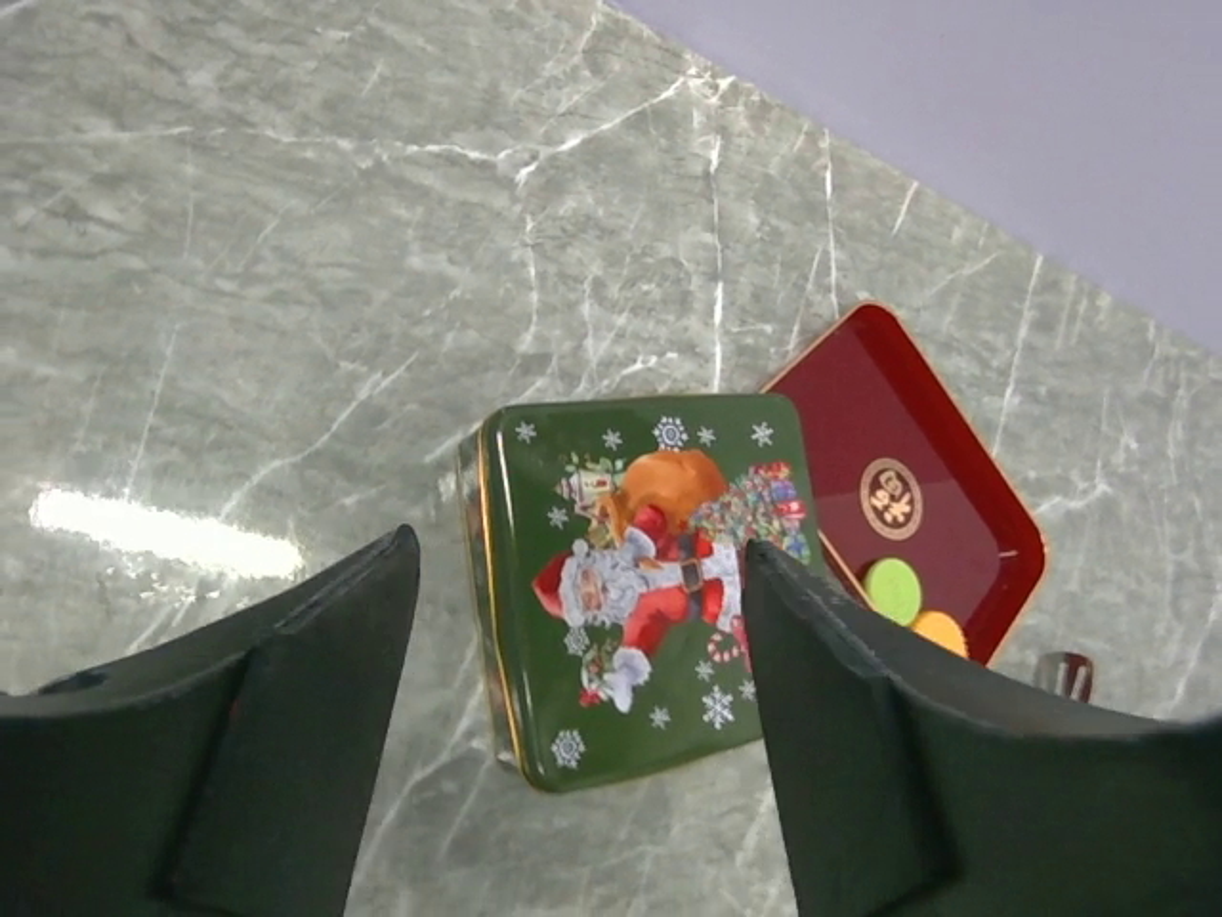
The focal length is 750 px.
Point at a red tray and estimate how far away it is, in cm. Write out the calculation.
Position in the image: (875, 409)
Opposite edges: (805, 352), (1001, 643)
Size in pixels = √((1001 − 805)² + (643 − 352)²) = 351 px
Actual size ≈ 23.7 cm
Distance from the camera = focal length × actual size ÷ size in pixels = 750 × 23.7 ÷ 351 = 50.6 cm
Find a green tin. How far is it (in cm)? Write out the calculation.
Position in the image: (613, 511)
Opposite edges: (624, 400), (674, 765)
Size in pixels = √((674 − 624)² + (765 − 400)²) = 368 px
Actual size ≈ 16.8 cm
Distance from the camera = focal length × actual size ÷ size in pixels = 750 × 16.8 ÷ 368 = 34.2 cm
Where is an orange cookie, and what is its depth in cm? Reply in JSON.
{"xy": [940, 621], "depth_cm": 48.5}
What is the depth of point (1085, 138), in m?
0.534
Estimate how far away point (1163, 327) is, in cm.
71.3
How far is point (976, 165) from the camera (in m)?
0.577
